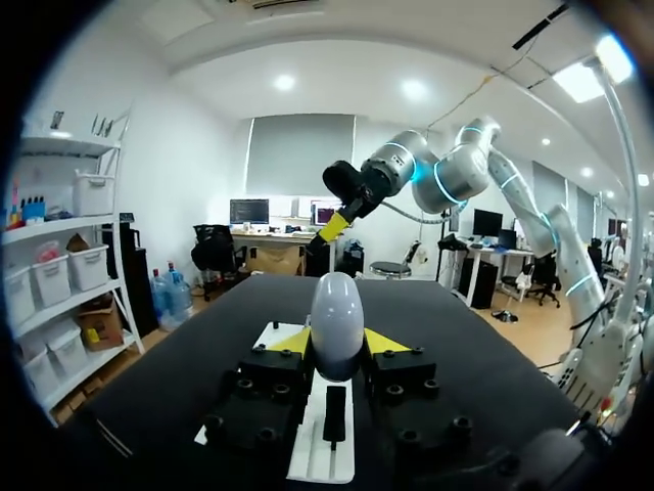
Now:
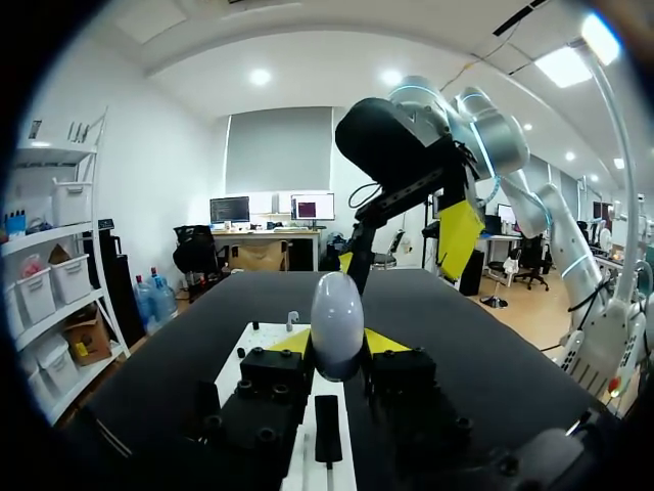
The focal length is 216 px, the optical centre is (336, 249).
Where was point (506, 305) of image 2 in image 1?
[516, 320]
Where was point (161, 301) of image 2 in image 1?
[177, 296]
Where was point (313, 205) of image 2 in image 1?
[332, 211]
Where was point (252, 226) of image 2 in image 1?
[271, 229]
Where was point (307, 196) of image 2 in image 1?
[326, 203]
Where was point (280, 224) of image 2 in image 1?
[299, 228]
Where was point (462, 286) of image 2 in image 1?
[474, 300]
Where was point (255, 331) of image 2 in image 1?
[275, 330]
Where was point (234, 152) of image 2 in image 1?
[256, 155]
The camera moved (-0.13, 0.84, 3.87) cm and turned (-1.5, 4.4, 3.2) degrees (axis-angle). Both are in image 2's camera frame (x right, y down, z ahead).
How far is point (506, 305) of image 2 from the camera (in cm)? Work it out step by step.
Same point in image 1: (516, 320)
Lens distortion: too large to triangulate
Estimated depth ≈ 164.4 cm
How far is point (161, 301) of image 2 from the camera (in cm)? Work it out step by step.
Same point in image 1: (177, 296)
Lens distortion: too large to triangulate
Estimated depth ≈ 126.1 cm
